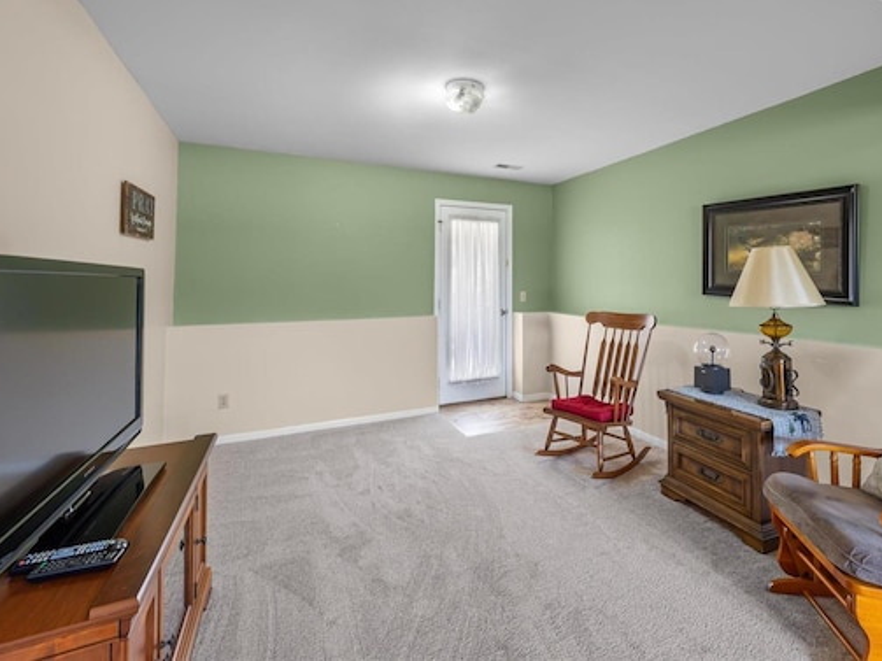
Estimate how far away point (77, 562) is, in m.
1.048
